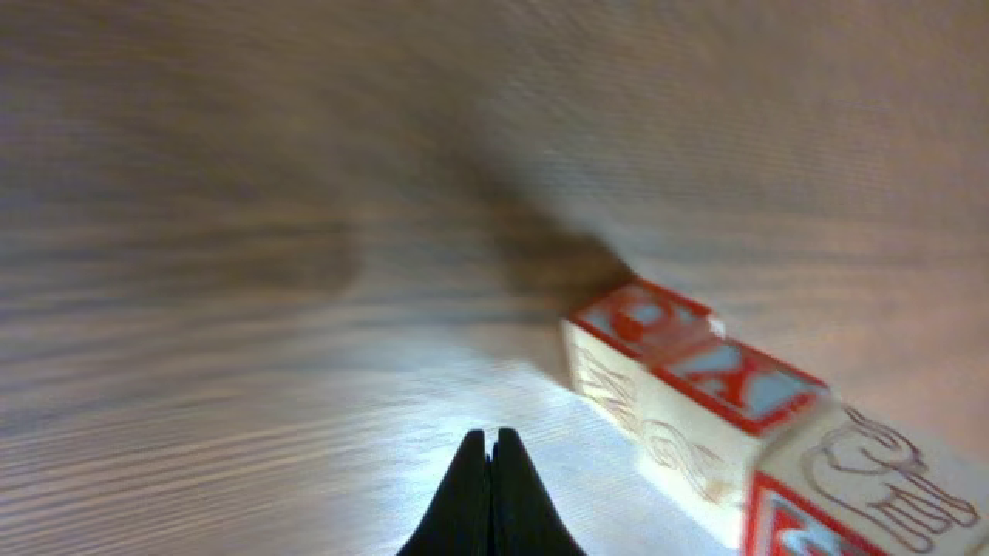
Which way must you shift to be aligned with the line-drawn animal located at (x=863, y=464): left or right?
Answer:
Right, as far as I can tell.
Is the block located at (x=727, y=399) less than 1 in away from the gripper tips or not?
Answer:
no
